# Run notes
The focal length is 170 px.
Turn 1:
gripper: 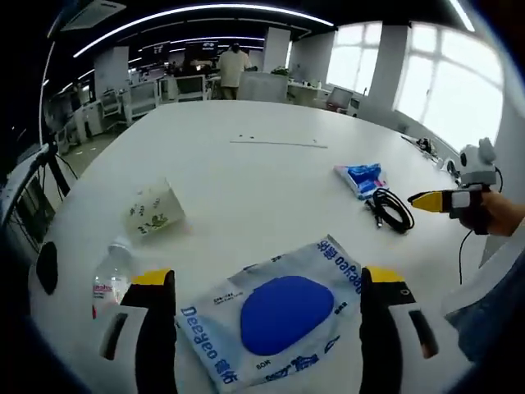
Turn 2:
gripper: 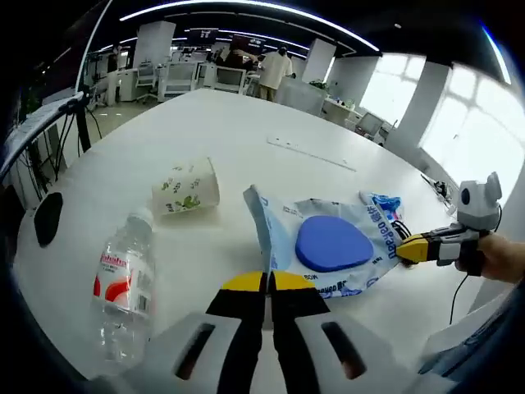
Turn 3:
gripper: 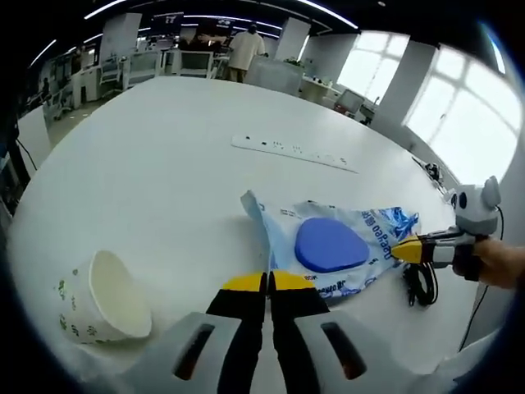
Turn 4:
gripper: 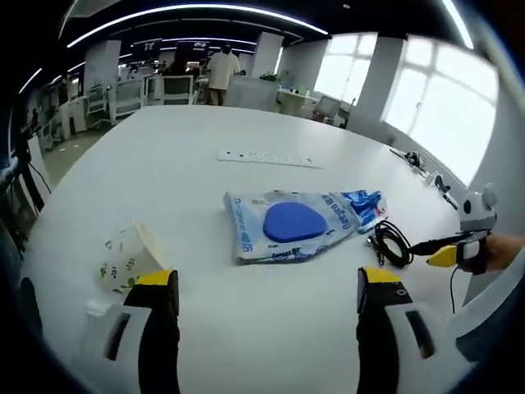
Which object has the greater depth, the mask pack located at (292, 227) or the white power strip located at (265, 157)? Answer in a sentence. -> That's the white power strip.
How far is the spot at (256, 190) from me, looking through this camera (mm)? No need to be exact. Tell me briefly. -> About 322 millimeters.
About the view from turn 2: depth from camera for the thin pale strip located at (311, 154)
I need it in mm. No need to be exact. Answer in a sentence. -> The thin pale strip located at (311, 154) sits about 475 millimeters away.
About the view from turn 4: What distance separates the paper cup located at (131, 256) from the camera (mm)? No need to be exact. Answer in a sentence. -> It's about 111 millimeters away.
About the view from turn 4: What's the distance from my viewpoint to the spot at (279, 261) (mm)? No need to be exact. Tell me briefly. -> Roughly 218 millimeters.
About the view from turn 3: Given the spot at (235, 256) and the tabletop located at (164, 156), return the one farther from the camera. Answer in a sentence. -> The tabletop located at (164, 156) is more distant.
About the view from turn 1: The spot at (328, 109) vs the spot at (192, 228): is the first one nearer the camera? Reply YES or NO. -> NO
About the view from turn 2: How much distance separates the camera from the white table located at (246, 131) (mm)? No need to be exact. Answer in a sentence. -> It's roughly 467 millimeters from the lens.
